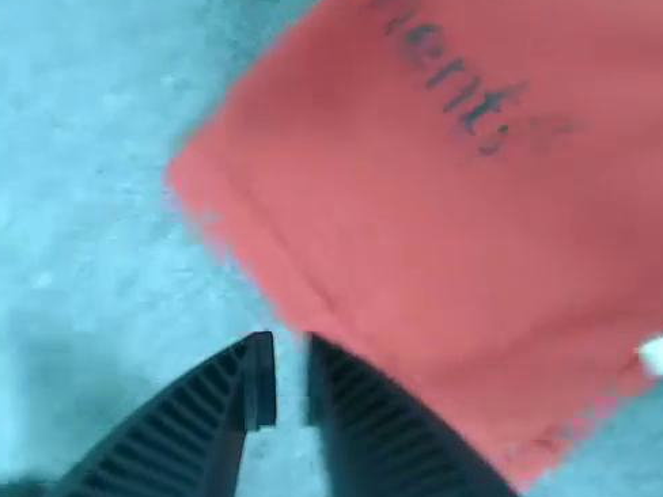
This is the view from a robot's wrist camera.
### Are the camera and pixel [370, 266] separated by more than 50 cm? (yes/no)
no

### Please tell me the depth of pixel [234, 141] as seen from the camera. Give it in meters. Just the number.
0.201

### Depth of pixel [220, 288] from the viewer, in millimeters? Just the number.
213

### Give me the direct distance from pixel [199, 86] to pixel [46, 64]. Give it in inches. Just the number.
2.2

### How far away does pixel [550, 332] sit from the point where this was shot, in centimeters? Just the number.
19.6

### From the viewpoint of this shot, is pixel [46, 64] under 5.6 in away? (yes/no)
no

